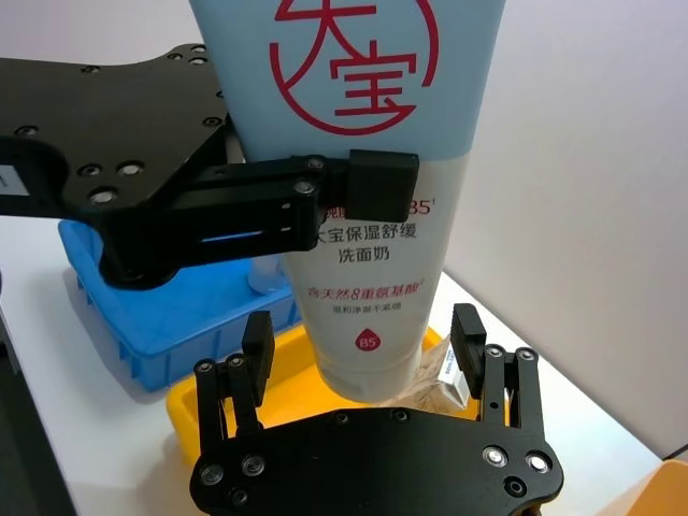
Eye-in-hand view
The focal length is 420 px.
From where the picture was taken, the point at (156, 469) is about 0.321m away.
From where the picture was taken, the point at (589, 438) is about 0.464m away.
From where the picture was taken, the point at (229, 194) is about 0.091m away.
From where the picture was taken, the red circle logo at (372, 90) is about 0.092m away.
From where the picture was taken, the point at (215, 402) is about 0.137m away.
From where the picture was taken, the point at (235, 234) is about 0.094m away.
